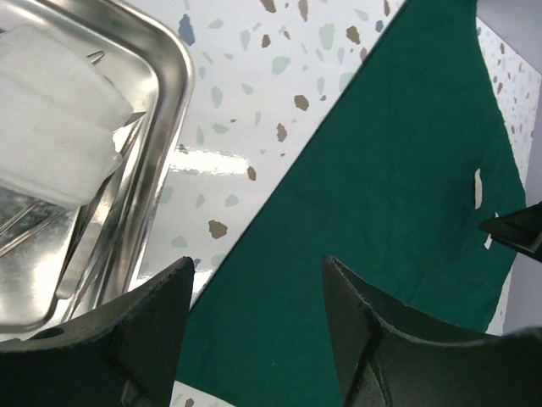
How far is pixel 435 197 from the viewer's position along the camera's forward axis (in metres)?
0.490

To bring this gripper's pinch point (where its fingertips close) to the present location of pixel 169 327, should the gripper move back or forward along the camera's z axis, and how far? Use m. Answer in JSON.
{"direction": "back", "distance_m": 0.037}

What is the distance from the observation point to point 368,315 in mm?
83

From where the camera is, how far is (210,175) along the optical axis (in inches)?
10.80

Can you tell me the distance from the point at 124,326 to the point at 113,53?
0.206 m

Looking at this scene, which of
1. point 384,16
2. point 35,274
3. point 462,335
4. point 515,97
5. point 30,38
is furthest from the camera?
point 515,97

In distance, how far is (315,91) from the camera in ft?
1.091

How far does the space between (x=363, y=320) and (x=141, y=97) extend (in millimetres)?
218

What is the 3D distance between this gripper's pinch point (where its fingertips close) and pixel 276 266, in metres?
0.182

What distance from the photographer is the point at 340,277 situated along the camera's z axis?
11.4 centimetres

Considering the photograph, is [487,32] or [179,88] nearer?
[179,88]

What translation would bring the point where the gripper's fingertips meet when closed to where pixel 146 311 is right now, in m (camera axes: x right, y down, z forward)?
(-0.027, 0.004, -0.059)

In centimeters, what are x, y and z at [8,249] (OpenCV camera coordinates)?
(-16.3, 2.6, 19.8)

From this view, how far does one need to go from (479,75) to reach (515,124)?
0.204 meters

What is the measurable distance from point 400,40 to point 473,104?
213mm

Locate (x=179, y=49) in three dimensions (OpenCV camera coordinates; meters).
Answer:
(-0.060, -0.097, 0.203)

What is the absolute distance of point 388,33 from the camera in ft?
1.258

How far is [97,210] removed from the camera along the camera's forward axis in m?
0.225

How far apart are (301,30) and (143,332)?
0.309 m

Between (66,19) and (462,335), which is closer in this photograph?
(462,335)

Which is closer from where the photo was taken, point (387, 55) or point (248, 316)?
point (248, 316)

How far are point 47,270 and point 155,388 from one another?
161mm

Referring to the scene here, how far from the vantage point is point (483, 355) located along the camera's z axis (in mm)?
43

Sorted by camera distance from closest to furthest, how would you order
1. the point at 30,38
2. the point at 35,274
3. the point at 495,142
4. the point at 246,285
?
the point at 30,38
the point at 35,274
the point at 246,285
the point at 495,142

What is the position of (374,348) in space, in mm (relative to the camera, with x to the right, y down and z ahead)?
(23, 33, 76)

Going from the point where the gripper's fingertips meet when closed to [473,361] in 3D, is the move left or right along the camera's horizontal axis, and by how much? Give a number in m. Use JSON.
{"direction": "right", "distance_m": 0.035}

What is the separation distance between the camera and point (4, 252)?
197mm
